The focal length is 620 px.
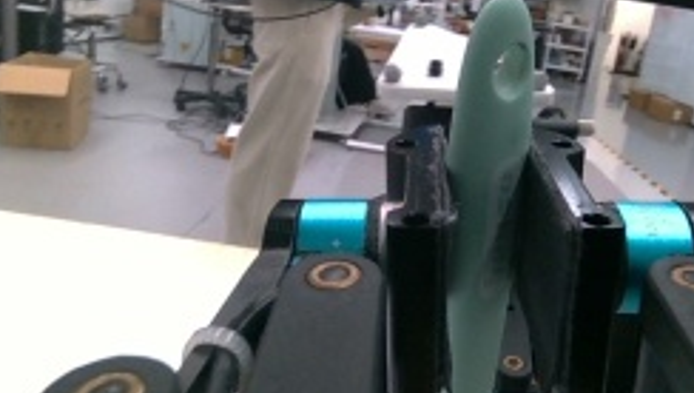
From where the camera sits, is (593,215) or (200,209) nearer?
(593,215)

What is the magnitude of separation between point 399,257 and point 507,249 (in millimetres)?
25

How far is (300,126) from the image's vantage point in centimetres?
145.8

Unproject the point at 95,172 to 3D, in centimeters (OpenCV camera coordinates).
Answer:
(-99.5, -10.3, 259.5)

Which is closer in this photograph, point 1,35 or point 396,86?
point 396,86

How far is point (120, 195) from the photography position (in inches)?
94.85

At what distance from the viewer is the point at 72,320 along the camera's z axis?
497mm

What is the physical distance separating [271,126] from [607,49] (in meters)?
4.080

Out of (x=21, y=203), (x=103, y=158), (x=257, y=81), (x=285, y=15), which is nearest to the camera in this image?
(x=285, y=15)

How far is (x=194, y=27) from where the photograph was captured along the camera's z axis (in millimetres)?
4011

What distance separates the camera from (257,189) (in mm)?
1499

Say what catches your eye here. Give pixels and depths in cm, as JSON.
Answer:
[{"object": "person standing", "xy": [291, 24], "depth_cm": 132.4}, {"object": "green handle", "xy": [487, 180], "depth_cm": 9.2}, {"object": "brown box", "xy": [41, 101], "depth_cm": 271.0}]

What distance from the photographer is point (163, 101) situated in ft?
12.284

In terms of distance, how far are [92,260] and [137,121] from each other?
297.8cm

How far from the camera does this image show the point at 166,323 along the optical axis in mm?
507

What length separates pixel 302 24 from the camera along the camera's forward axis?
1.327 m

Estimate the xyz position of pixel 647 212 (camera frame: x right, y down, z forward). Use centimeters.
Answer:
(4.0, 0.2, 7.9)

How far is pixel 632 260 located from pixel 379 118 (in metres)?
4.010
